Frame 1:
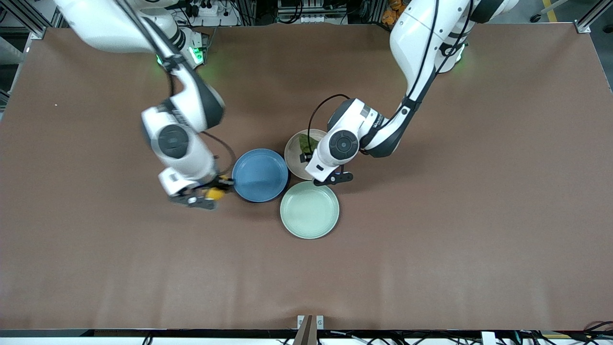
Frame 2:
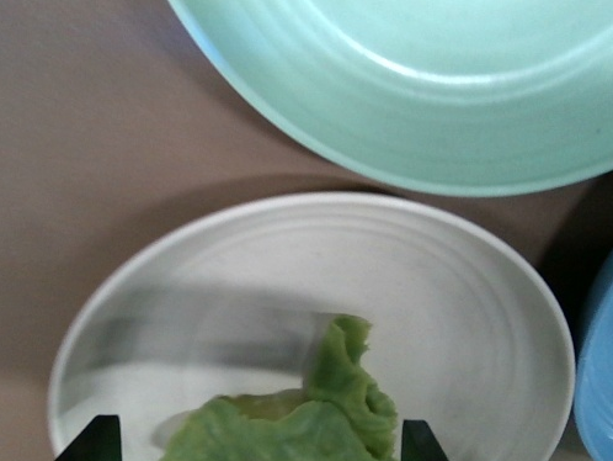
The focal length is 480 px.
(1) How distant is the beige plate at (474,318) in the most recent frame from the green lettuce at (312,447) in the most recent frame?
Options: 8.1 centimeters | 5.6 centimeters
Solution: 8.1 centimeters
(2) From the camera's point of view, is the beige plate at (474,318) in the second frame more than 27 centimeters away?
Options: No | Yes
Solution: No
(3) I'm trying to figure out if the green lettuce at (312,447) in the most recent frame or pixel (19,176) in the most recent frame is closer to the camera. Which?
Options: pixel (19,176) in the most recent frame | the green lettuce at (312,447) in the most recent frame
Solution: pixel (19,176) in the most recent frame
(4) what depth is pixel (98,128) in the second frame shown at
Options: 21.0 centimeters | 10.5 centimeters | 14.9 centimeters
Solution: 14.9 centimeters
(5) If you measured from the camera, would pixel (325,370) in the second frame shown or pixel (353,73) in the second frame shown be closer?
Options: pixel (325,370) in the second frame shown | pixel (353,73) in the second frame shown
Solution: pixel (353,73) in the second frame shown
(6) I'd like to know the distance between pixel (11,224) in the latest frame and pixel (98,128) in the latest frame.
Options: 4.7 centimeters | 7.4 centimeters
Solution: 4.7 centimeters
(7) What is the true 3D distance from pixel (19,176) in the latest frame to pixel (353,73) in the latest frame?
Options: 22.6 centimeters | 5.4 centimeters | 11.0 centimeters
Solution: 11.0 centimeters
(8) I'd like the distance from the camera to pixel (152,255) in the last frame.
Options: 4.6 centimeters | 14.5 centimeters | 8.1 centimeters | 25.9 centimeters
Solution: 14.5 centimeters
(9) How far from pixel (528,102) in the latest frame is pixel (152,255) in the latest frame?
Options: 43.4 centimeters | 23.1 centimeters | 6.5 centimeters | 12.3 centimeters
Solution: 12.3 centimeters
